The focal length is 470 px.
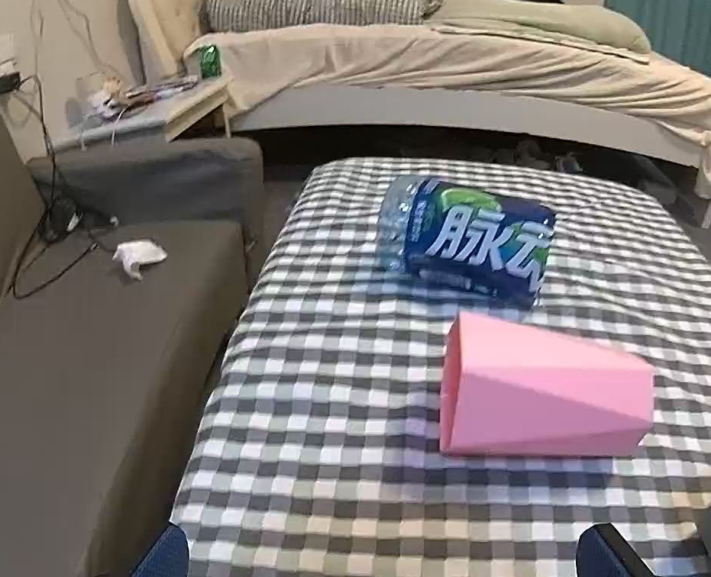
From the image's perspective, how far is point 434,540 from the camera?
17.6 centimetres

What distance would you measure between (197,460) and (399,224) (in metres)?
0.183

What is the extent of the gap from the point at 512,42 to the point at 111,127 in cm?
120.7

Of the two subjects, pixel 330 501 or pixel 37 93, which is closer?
pixel 330 501

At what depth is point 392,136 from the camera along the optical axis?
1.882m

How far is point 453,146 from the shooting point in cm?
186.2

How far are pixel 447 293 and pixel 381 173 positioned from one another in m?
0.227

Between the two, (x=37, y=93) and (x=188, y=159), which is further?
(x=37, y=93)

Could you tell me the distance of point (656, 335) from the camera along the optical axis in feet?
0.902

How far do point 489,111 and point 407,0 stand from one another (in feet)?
1.714

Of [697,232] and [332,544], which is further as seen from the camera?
[697,232]

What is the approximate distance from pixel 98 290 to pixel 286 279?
543 millimetres

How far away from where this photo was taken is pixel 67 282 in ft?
2.463

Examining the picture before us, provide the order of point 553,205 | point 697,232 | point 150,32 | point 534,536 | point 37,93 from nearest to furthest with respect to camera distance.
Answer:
point 534,536
point 553,205
point 37,93
point 150,32
point 697,232

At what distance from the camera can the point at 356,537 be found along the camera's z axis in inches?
7.04

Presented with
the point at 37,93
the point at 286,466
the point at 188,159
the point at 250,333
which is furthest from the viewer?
the point at 37,93

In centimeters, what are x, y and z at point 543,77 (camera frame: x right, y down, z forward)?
(59.3, -73.2, 136.5)

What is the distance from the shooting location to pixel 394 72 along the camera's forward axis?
1445 millimetres

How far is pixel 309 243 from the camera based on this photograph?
1.237ft

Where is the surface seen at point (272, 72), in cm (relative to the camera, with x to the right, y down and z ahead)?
(-28.4, -75.1, 147.3)

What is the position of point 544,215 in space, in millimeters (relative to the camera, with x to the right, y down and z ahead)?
(117, -50, 277)

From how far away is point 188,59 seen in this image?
1.440m

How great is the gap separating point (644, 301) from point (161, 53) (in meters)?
1.657
